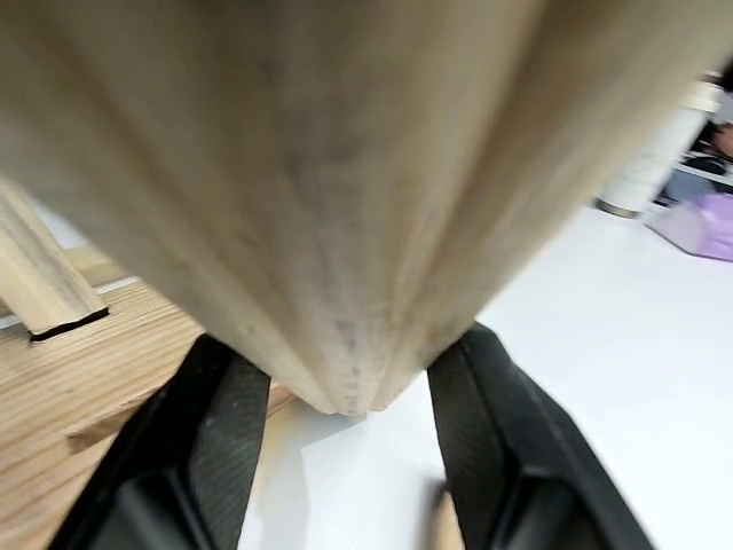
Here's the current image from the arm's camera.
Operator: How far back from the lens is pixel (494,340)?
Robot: I'd estimate 2.7 in.
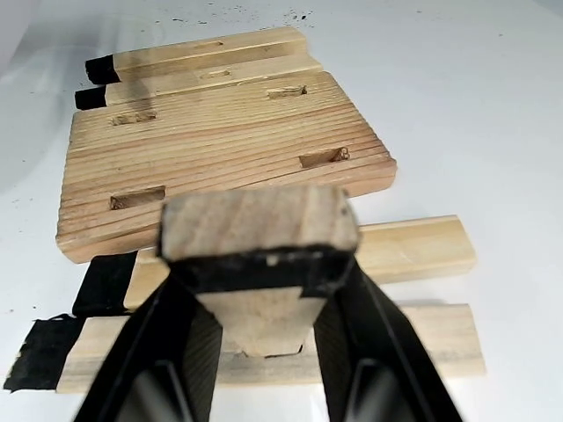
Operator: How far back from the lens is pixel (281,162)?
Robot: I'd estimate 6.6 in.
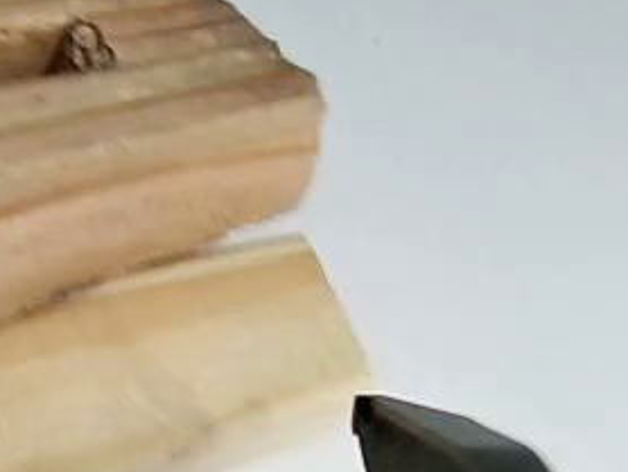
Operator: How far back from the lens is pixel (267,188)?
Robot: I'd estimate 6.2 in.
